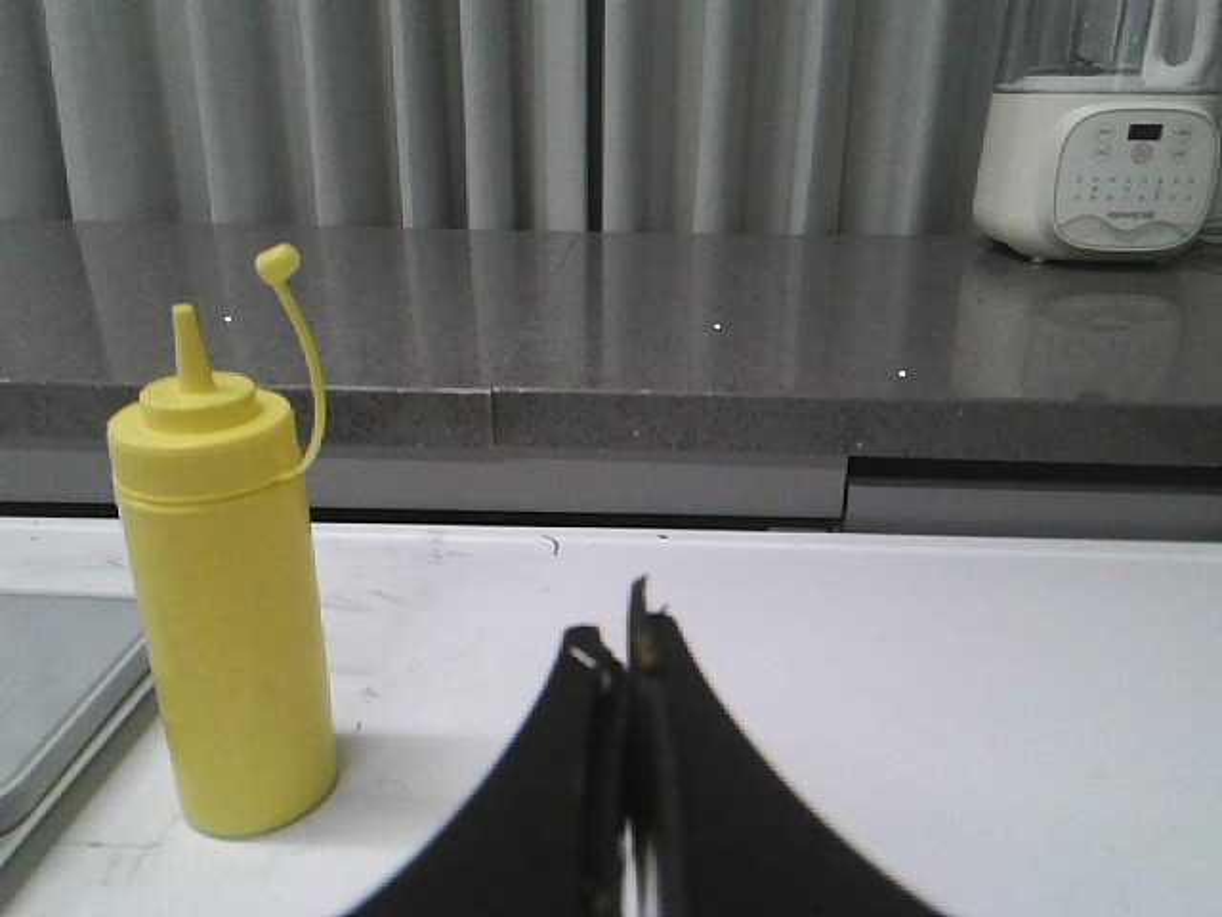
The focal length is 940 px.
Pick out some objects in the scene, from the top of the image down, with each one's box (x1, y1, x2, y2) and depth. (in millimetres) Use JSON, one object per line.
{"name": "white blender", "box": [974, 0, 1222, 260], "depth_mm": 835}
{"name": "gray curtain", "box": [0, 0, 1004, 233], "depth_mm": 1101}
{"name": "yellow squeeze bottle", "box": [107, 245, 338, 837], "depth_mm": 314}
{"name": "gray tray", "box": [0, 592, 147, 835], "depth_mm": 409}

